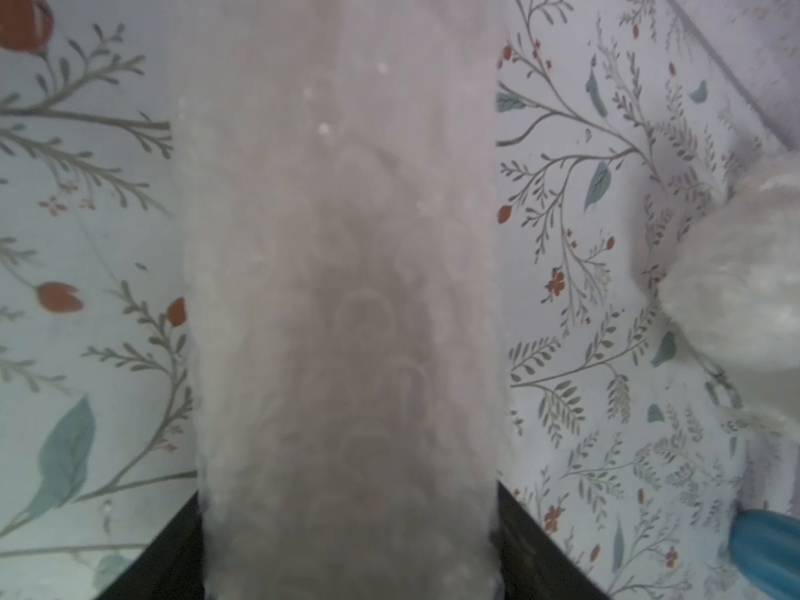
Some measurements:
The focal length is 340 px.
Compared with the jaws, the white plush toy near (749, 286) is off to the right.
Along the camera's viewing axis, the white plush toy near (749, 286) is 0.148 m out.
In the camera picture, the vertical way to aim at the white plush toy near (749, 286) is up.
